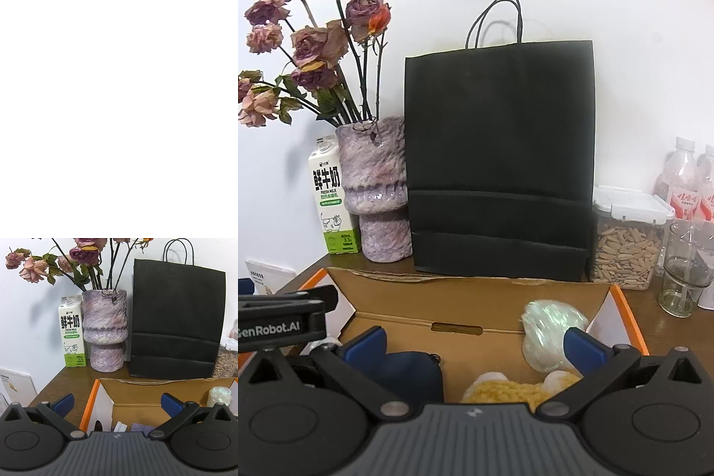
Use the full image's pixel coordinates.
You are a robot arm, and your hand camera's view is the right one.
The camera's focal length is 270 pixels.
estimated depth of the tall black paper carrier bag @ [499, 157]	333 mm
the dark wooden desk @ [697, 348] range from camera	224 mm
the dark navy fabric pouch @ [410, 373] distance from lens	200 mm
closer to viewer pixel [302, 330] vs pixel [629, 159]	pixel [302, 330]
closest between pixel [440, 159] and pixel [517, 336]	pixel [517, 336]
pixel [436, 109] distance to camera	332 mm
